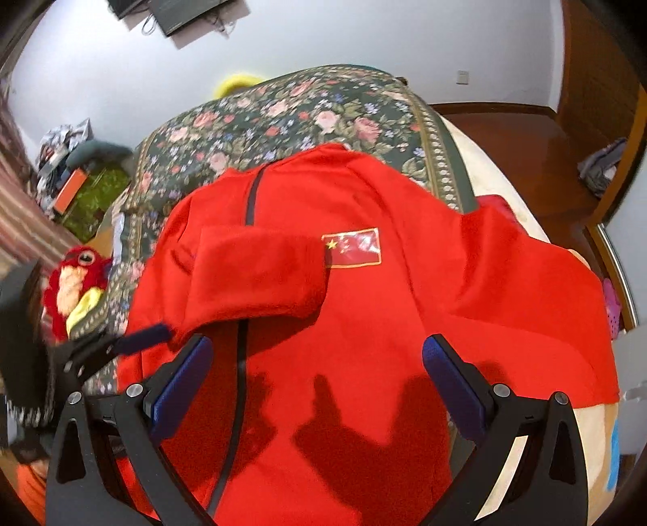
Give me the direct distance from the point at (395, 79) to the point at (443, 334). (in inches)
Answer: 24.2 inches
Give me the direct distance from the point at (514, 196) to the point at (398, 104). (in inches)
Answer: 10.3 inches
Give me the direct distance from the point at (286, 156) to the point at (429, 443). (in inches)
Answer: 16.0 inches
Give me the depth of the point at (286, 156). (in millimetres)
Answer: 368 millimetres
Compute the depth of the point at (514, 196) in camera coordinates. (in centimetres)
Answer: 28.1 centimetres
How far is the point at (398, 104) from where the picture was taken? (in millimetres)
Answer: 369 millimetres
